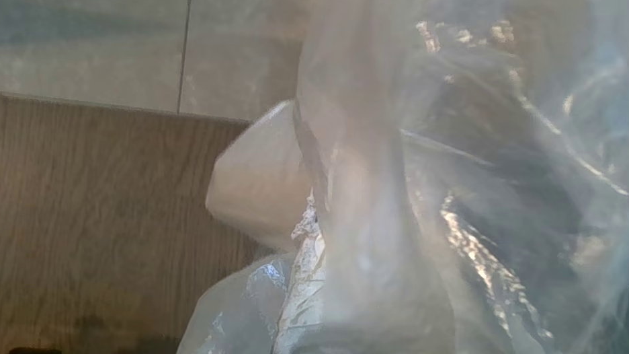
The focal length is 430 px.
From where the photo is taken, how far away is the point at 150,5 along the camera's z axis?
2.359 ft

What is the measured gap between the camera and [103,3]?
2.332ft

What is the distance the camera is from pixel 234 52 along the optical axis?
733 mm

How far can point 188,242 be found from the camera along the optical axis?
2.383ft

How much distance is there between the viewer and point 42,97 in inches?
27.56

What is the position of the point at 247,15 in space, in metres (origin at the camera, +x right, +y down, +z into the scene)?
(-0.113, -0.270, 0.736)

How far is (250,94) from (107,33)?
0.245 m

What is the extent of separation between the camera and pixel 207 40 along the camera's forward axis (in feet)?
2.390

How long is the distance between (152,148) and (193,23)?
21.7 cm

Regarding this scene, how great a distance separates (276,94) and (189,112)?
14.6cm

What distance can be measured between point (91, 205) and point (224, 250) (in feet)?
0.741

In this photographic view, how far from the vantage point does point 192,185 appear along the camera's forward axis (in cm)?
72.6

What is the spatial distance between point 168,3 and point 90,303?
0.508 meters

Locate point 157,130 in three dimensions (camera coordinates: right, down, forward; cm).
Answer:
(-25.8, -7.6, 72.0)

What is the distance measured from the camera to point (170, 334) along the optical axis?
724 millimetres

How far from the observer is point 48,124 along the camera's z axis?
701mm

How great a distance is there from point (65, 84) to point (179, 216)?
276 millimetres

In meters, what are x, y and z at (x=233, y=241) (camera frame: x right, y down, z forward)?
(-0.138, 0.110, 0.735)
